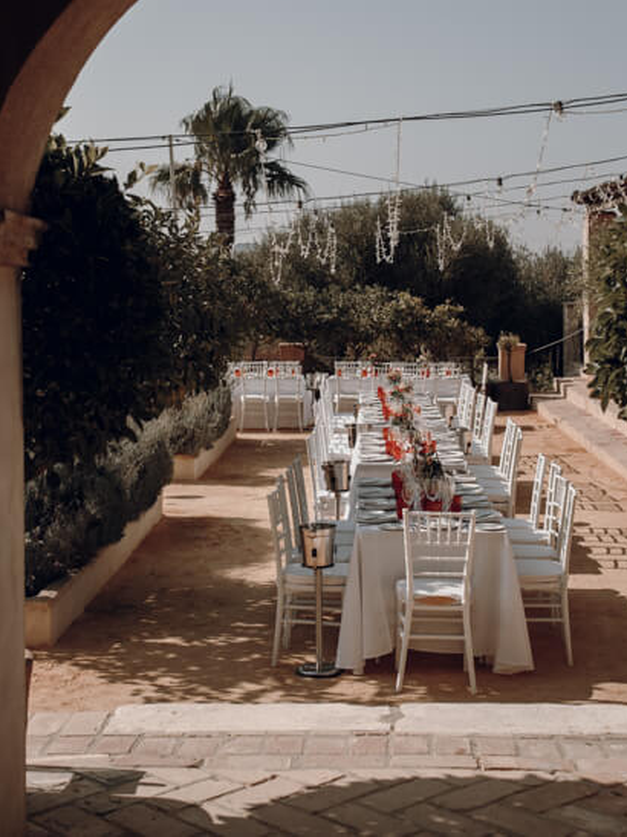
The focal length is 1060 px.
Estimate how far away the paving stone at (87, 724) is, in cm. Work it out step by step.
Opposite edges: (64, 723), (106, 723)
True size ≈ 21.3 cm
Size in pixels = 106 − 64 = 42 px
Depth = focal length × true size / size in pixels = 1060 × 21.3 / 42 = 537.6 cm
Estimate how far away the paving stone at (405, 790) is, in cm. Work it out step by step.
Opposite edges: (365, 799), (456, 770)
True size ≈ 38.1 cm
Size in pixels = √((456 − 365)² + (799 − 770)²) = 96 px
Depth = focal length × true size / size in pixels = 1060 × 38.1 / 96 = 420.7 cm
